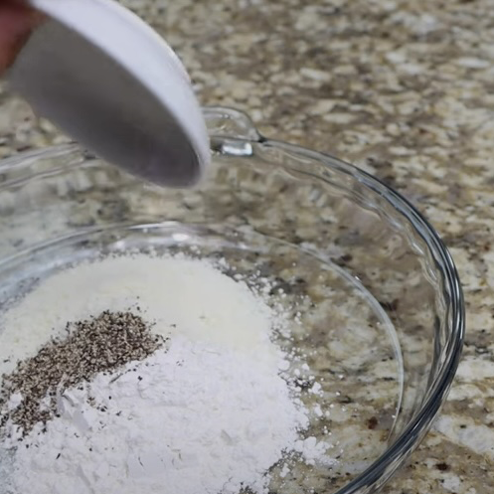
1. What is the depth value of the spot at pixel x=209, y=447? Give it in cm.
48.9cm
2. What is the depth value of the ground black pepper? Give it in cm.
52.0cm
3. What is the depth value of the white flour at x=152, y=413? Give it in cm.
49.9cm
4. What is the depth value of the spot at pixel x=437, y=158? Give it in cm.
64.2cm
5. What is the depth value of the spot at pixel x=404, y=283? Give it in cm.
55.7cm
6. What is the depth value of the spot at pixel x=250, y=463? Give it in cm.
48.7cm
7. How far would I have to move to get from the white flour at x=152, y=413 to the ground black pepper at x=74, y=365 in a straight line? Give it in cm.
4.1cm
